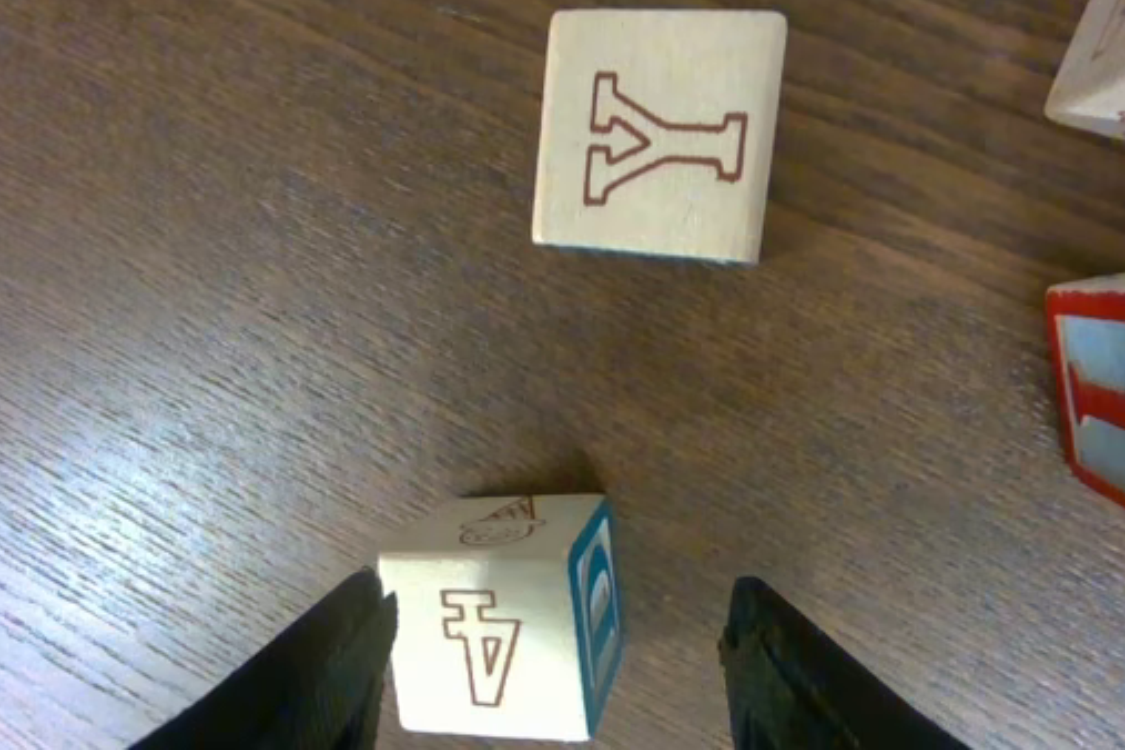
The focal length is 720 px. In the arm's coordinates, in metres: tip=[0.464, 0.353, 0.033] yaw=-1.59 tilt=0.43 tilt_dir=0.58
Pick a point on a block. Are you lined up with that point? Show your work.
Block: pixel (660, 74)
Where the gripper would land: (563, 593)
Error right in the image ≈ 0.012 m
Error up in the image ≈ 0.069 m
Image right, in the arm's axes = (cos(yaw), sin(yaw)) = (cos(-1.59), sin(-1.59)) = (-0.019, -1.000)
Image up, in the arm's axes = (-sin(yaw), cos(yaw)) = (1.000, -0.019)
Move = error right × image right + error up × image up = 0.012 × (-0.019, -1.000) + 0.069 × (1.000, -0.019) = (0.069, -0.013) m
Goal = tip + move = (0.464, 0.353) + (0.069, -0.013) = (0.533, 0.340) m
Distance to move = √(0.069² + (-0.013)²) = 0.070 m
Lined up (within 0.02 m)? 0.070 ≥ 0.02, so no
